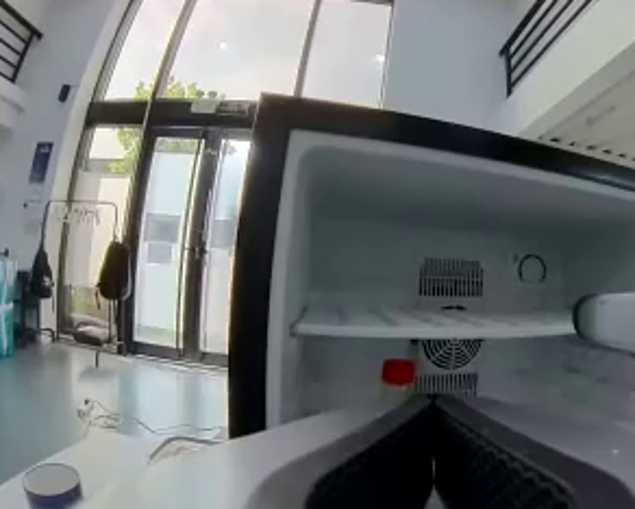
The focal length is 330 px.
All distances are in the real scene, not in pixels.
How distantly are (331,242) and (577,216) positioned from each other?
27.1 cm

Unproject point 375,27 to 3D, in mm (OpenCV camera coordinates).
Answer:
(518, -2653, 3325)

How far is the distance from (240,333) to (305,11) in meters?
4.349

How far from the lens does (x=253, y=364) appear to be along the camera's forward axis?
18.1 cm

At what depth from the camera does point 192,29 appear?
355.4 cm

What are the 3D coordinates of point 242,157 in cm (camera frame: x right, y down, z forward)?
(-80.9, -99.2, 347.6)

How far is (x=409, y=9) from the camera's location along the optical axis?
9.689 feet

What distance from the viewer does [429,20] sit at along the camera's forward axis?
2.913m

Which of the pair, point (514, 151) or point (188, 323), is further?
point (188, 323)

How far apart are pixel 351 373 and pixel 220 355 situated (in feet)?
10.842

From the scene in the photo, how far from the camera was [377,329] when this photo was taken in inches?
8.72

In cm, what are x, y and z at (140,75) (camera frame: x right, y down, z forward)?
(-218.6, -200.3, 358.8)

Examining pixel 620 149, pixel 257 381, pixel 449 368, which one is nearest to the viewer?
pixel 257 381

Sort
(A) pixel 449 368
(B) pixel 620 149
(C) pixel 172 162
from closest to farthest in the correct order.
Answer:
(A) pixel 449 368
(B) pixel 620 149
(C) pixel 172 162

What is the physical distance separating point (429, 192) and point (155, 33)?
15.616 feet

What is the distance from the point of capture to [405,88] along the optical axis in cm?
292.5

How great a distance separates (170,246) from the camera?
3.510 m

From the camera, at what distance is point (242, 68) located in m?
3.456

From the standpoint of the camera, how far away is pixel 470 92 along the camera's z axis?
2816mm

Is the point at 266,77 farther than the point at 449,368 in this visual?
Yes

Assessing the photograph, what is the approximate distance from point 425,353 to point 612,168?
0.290 m

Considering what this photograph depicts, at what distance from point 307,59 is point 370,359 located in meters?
3.770

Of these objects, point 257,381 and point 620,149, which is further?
point 620,149
